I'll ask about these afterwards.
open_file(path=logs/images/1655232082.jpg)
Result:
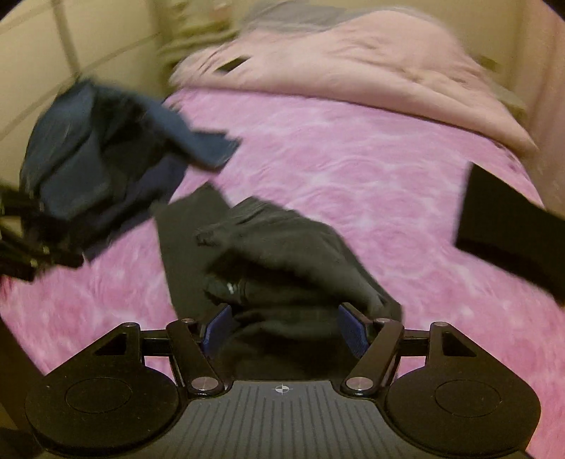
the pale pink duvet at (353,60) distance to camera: 0.72m
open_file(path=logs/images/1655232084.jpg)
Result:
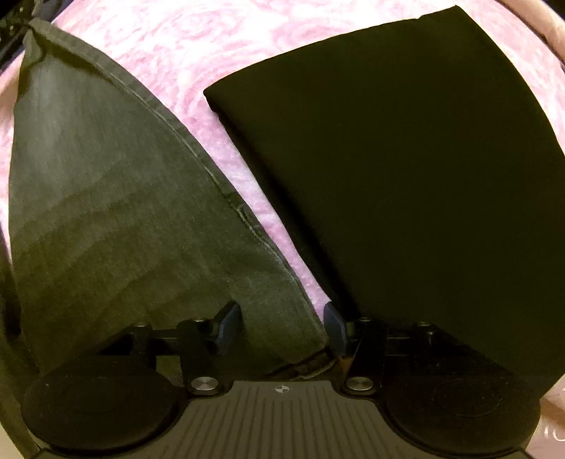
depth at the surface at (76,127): 0.18m
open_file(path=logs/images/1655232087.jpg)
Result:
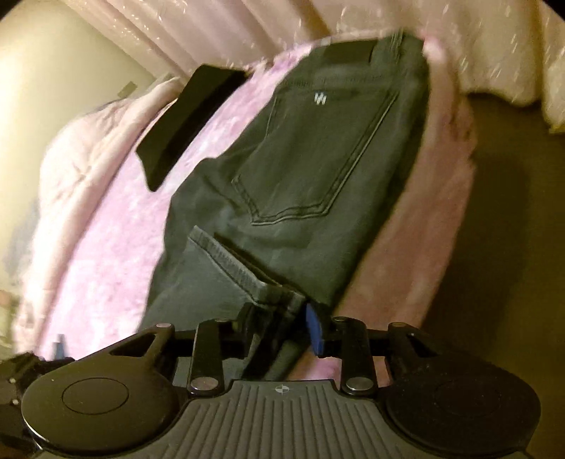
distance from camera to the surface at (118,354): 0.06m
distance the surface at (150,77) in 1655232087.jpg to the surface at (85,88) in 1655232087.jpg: 0.40m
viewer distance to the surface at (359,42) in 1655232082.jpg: 0.76m
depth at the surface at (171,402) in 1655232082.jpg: 0.05m
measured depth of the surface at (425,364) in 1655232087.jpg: 0.06m
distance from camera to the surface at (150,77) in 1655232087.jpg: 1.18m
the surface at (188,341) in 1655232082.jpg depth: 0.08m
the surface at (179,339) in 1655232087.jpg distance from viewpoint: 0.08m
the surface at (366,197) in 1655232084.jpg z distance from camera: 0.14m
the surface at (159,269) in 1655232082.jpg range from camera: 0.41m
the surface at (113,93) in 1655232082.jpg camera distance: 0.41m
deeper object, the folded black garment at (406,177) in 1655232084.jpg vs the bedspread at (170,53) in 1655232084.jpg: the bedspread
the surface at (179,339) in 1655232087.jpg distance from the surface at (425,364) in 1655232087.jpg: 0.08m
